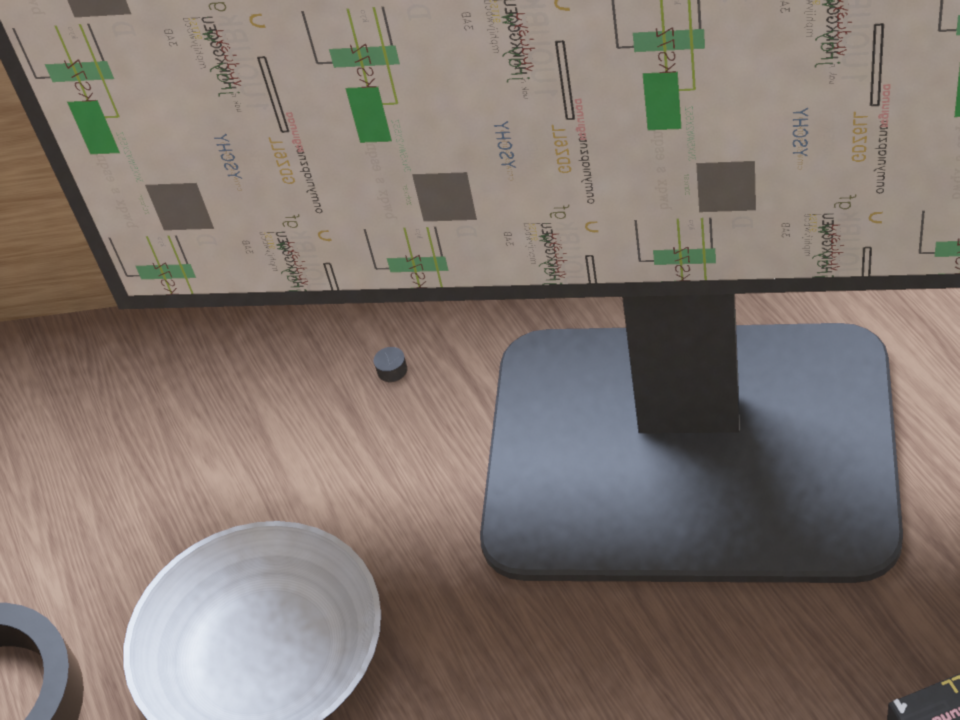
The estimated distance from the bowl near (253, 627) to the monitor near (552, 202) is 28.4 cm.
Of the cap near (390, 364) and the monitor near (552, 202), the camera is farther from the cap.
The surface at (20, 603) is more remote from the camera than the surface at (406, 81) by 19.1 cm.
